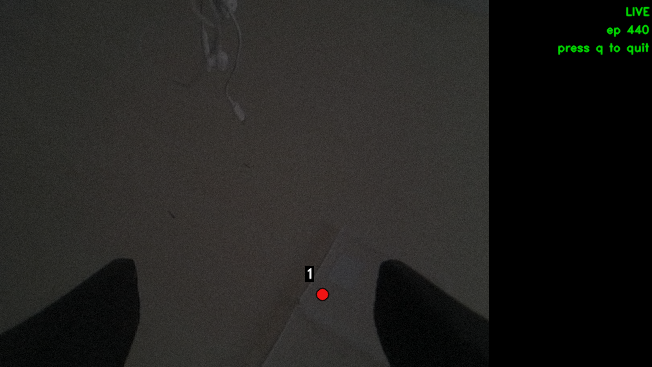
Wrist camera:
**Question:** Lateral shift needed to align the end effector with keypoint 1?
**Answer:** right: 6.5 centimetres

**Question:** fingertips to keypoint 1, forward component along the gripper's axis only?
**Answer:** ~22.3 centimetres

